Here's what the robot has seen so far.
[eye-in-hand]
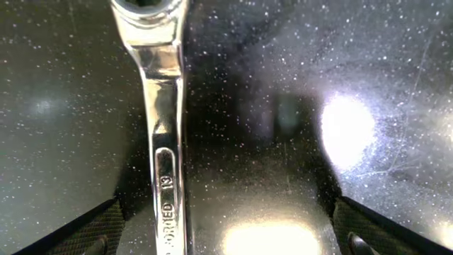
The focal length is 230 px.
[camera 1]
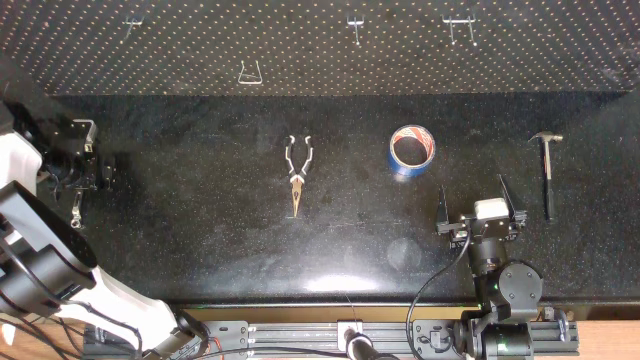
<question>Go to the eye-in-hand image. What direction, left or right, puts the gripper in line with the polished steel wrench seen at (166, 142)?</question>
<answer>left</answer>
